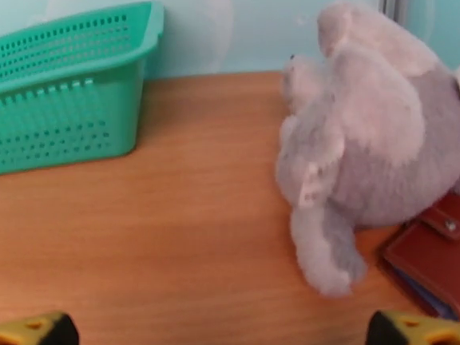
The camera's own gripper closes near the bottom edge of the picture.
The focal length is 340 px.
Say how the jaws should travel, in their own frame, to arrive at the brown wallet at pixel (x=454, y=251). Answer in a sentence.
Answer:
Move the gripper 15cm right, 4cm down and 7cm forward.
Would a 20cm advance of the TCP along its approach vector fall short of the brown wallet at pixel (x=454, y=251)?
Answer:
No
